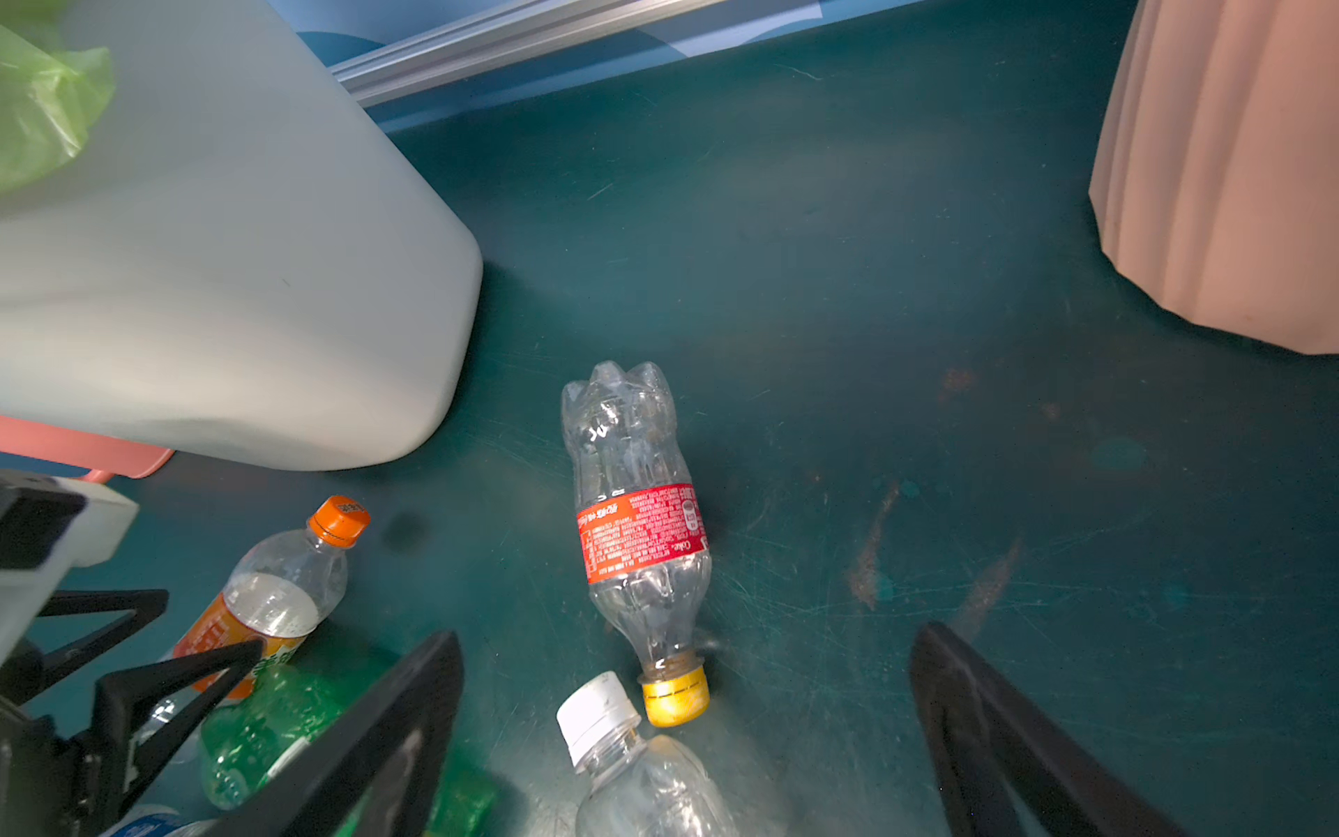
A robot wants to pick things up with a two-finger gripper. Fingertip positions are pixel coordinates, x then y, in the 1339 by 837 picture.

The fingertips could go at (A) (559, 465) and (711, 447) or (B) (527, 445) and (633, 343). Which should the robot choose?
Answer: A

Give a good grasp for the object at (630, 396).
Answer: [[579, 564], [711, 459]]

